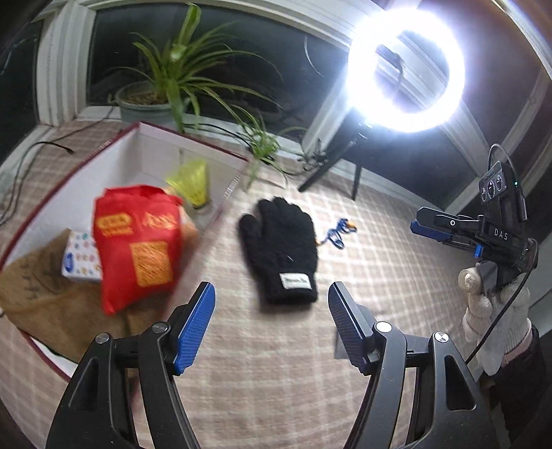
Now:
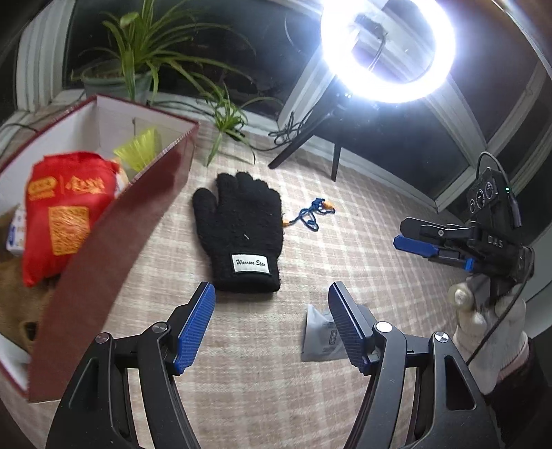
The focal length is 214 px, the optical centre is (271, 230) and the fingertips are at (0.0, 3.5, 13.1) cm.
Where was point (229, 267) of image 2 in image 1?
[279, 284]
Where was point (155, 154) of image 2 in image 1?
[206, 185]
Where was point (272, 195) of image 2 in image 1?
[305, 218]
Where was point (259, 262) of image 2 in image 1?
[303, 280]
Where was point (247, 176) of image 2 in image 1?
[283, 201]
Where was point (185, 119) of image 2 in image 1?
[234, 154]
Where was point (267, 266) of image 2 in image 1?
[309, 282]
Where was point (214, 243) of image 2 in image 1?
[264, 264]
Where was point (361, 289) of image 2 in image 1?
[380, 298]
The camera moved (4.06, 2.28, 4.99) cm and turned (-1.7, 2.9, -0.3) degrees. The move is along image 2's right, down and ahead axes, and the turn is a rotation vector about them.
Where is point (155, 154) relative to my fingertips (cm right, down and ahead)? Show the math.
Match in image 1: (206, 185)
Lens distortion: too large to triangulate
Depth ≈ 21.8 cm
Right of the camera ≈ -14.0 cm
Down from the camera ≈ -9.2 cm
Offset = (right, down, depth) - fingertips = (-14.0, -9.2, 21.8) - (0.0, 3.5, 13.1) = (-14.0, -12.7, 8.7) cm
Between the fingers? no
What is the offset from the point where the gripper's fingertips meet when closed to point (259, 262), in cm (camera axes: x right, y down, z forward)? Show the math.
Match in image 1: (303, 280)
Lens distortion: small
Corrected for the turn = (303, 280) rotated by (1.7, -2.9, 0.3) degrees = (292, 273)
Parallax in x = 292 - 259 = 33 px
Pixels from centre = 292 - 271 = 21 px
Depth = (focal length · move right - pixels from centre · move ahead) / parallax = (214 · 4.06 - 21 · 4.99) / 33 = (868.84 - 104.79) / 33 = 764.05 / 33 = 23.2 cm
Right of the camera = (x - centre x) · depth / focal length = (259 - 271) · 23.2 / 214 = -1.3 cm
Down from the camera = (y - centre y) · depth / focal length = (262 - 230) · 23.2 / 214 = 3.5 cm
Offset = (right, down, depth) - fingertips = (-1.3, 3.5, 23.2) - (0.0, 3.5, 13.1) = (-1.3, 0.0, 10.1) cm
Between the fingers? no
